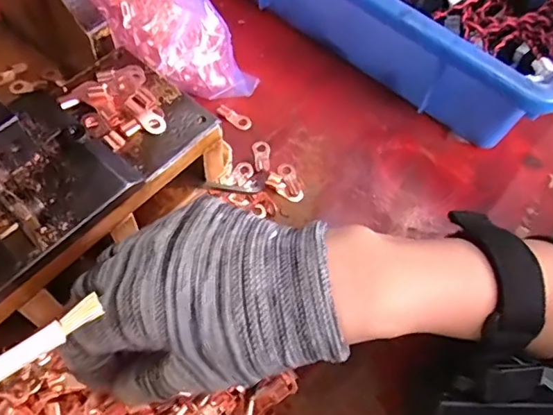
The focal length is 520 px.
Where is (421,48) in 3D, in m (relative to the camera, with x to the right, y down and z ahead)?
(0.088, -0.097, 0.315)

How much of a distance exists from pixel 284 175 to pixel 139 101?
0.107 metres

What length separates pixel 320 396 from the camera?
27.8cm

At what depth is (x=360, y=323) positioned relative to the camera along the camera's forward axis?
205 millimetres

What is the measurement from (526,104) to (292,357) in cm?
20.0

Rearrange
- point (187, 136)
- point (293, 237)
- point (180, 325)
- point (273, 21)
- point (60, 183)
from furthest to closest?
1. point (273, 21)
2. point (187, 136)
3. point (60, 183)
4. point (293, 237)
5. point (180, 325)

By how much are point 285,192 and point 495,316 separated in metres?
0.156

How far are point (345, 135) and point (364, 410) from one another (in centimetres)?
18.1

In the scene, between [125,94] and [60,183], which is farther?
[125,94]

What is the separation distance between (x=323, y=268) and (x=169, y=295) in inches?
2.35

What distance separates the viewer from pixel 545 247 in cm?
25.3

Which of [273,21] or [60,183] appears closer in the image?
[60,183]

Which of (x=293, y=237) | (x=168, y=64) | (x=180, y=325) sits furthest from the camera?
(x=168, y=64)

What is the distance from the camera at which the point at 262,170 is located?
341 mm

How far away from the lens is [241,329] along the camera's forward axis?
0.195m

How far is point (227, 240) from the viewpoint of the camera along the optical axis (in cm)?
21.4

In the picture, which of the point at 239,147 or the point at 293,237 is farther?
the point at 239,147

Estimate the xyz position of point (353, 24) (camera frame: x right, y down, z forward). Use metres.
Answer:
(0.051, -0.121, 0.345)

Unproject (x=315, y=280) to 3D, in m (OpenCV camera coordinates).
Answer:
(0.015, 0.028, 0.200)

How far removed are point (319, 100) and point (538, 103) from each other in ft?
0.472

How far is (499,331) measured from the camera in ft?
0.733

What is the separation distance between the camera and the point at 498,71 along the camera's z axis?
29.5 cm

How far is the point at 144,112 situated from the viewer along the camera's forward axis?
0.279 m
